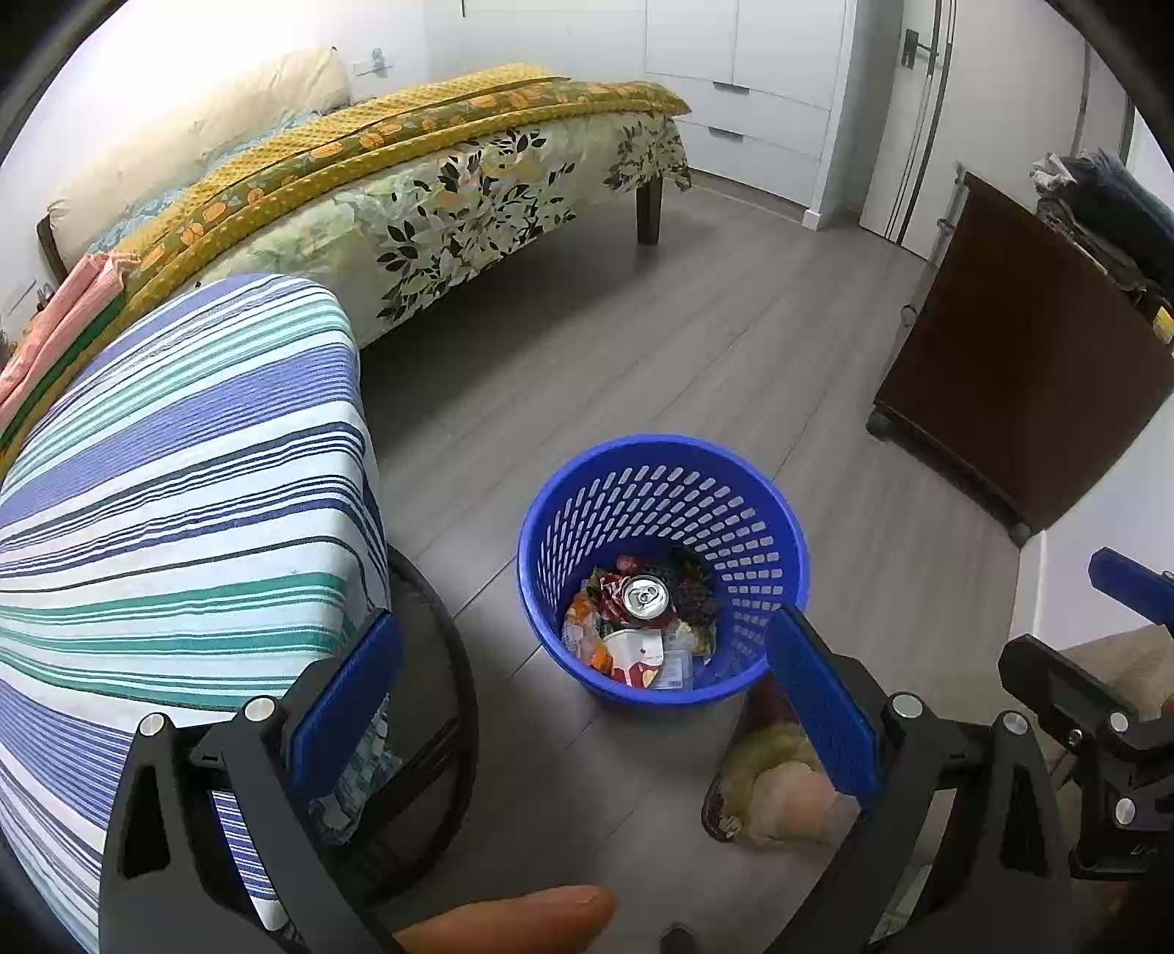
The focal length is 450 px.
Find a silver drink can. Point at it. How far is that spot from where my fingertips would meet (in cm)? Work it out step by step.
Where the fingertips would meet: at (585, 609), depth ≈ 13.1 cm
Silver drink can: at (646, 596), depth ≈ 50.2 cm
Ahead = object depth - fingertip depth = 50.2 - 13.1 = 37.1 cm
Right of the fingertips ≈ 6.9 cm
Down from the fingertips ≈ 8.5 cm
Straight-line distance = sqrt(ahead^2 + right^2 + down^2) = sqrt(37.1^2 + 6.9^2 + 8.5^2) = 38.7 cm
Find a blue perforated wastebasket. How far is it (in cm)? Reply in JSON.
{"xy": [664, 470], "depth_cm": 47.1}
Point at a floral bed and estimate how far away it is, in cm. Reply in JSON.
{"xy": [412, 191], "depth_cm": 54.5}
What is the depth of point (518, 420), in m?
0.799
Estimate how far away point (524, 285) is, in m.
1.051
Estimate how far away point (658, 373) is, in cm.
86.7
